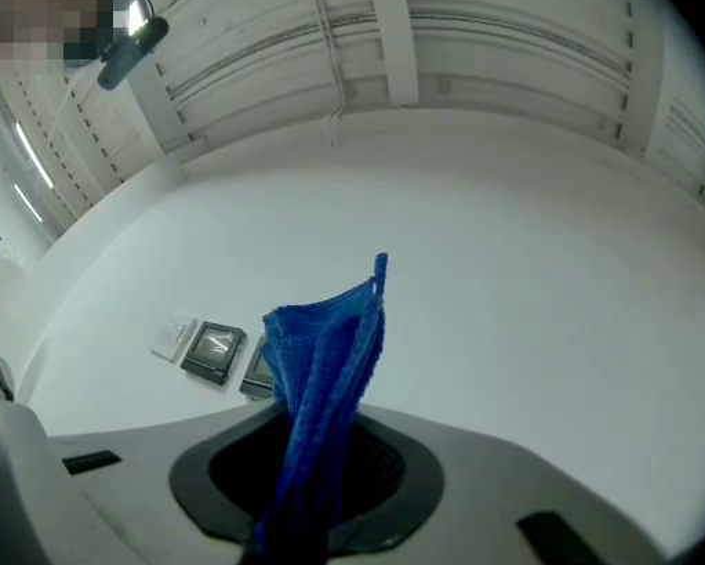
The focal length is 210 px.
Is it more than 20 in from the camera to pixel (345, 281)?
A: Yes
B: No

B

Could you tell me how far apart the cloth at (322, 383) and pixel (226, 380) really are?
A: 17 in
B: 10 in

B

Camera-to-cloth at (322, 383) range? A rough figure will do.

3 in

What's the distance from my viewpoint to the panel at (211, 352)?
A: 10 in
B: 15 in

A

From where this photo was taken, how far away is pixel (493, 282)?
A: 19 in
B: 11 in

B

